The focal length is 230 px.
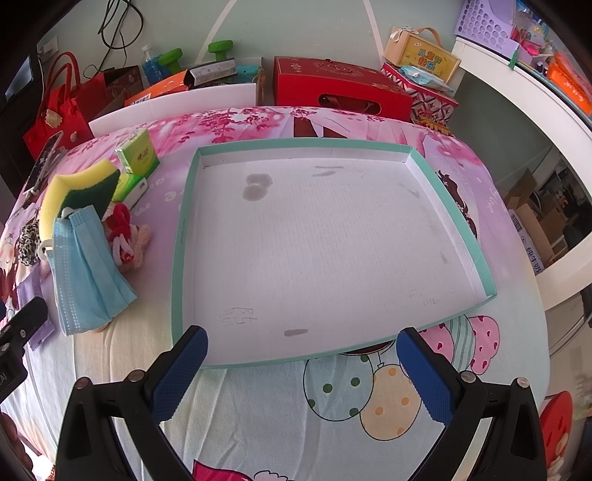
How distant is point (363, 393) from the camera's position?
5.96 inches

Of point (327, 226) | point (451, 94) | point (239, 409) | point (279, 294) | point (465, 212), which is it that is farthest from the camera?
point (451, 94)

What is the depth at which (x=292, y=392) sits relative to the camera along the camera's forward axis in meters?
0.149

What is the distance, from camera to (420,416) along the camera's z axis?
0.139 meters

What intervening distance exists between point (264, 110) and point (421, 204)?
30.0 centimetres

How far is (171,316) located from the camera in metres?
0.136

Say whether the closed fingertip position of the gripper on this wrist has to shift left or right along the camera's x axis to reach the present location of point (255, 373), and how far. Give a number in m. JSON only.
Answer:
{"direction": "left", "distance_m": 0.034}

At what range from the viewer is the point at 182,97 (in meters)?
0.313

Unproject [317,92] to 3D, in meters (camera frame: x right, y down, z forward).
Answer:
(0.038, -0.365, 0.392)

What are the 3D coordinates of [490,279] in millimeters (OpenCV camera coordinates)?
(202, 20, 178)

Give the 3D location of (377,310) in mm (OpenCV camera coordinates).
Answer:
(67, 42, 184)

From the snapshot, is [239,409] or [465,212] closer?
[239,409]

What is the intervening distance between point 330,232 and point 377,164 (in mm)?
146

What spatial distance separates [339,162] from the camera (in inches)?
10.68

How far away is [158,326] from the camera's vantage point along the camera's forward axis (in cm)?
15.7

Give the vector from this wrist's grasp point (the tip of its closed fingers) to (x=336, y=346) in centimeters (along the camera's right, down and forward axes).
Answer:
(2.8, 3.1, 3.9)

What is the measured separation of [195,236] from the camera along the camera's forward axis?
0.658 feet

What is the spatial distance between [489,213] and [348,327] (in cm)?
31.4

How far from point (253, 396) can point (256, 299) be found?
3.02 inches

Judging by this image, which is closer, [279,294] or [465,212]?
[279,294]

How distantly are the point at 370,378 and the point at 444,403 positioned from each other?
0.110 meters

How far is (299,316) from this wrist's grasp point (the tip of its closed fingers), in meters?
0.048

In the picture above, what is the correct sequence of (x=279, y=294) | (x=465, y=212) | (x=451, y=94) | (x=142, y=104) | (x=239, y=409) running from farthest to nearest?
(x=451, y=94) > (x=142, y=104) > (x=465, y=212) > (x=279, y=294) > (x=239, y=409)

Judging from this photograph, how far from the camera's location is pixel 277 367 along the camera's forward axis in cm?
15.7

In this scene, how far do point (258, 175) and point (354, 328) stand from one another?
7.53 inches

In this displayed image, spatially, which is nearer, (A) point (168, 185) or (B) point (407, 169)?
(A) point (168, 185)

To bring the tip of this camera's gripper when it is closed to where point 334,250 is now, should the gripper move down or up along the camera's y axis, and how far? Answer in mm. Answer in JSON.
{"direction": "up", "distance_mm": 46}
